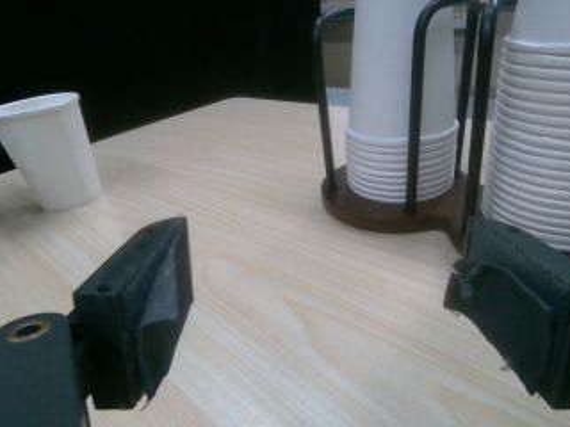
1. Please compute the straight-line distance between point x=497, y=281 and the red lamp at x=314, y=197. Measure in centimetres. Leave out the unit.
Red lamp not visible
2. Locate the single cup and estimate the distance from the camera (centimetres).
x=47, y=148, 32.1 centimetres
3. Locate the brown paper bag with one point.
Not visible
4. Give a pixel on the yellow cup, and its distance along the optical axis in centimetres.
Yellow cup not found
